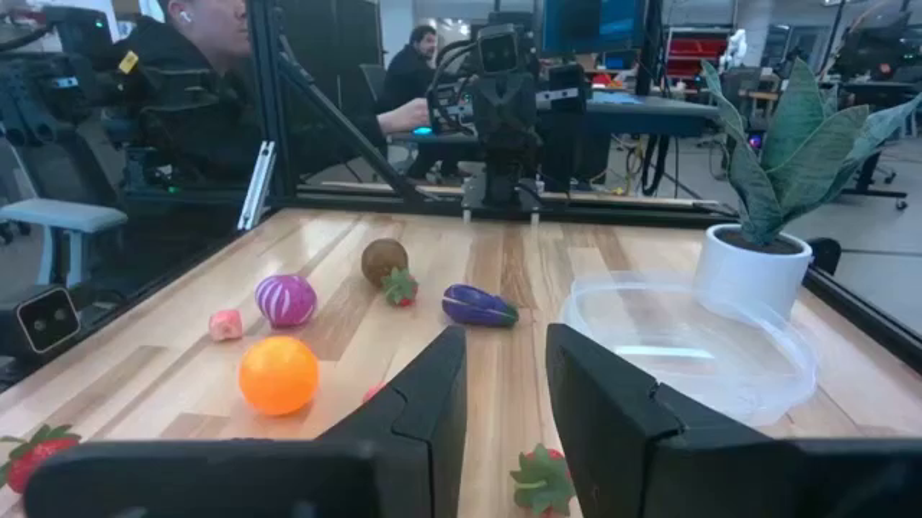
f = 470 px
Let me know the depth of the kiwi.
19.7in

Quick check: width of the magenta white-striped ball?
2.0in

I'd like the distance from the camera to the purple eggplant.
17.3in

